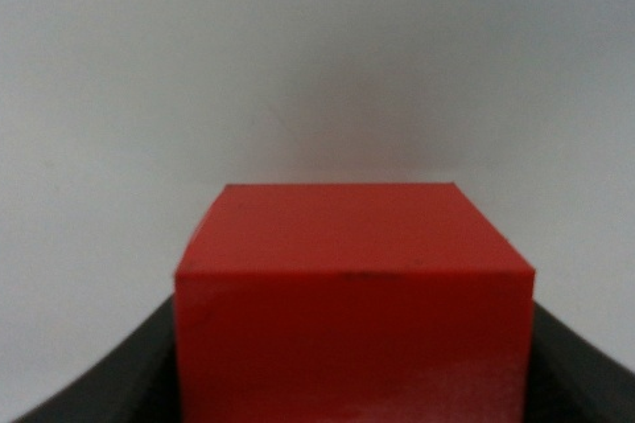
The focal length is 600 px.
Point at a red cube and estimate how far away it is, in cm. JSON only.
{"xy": [354, 295], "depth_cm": 8.7}
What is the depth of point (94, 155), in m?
0.139
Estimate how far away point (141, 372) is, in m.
0.089
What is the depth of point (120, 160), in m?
0.139
